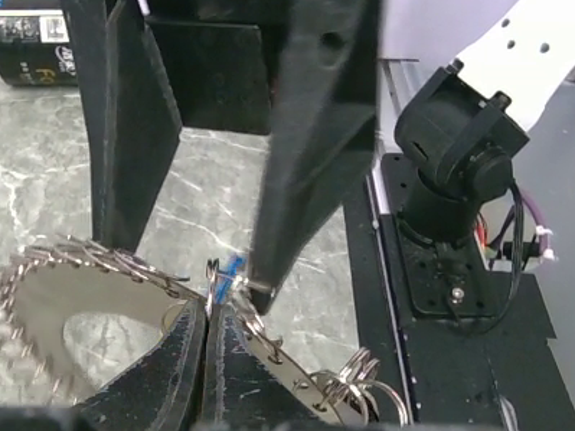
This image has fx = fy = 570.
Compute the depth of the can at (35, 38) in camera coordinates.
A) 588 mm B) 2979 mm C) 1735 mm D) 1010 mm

A

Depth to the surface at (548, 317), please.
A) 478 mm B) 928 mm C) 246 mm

A

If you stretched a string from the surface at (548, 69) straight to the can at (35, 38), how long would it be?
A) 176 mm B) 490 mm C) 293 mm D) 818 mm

B

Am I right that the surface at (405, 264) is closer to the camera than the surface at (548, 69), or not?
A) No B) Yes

A

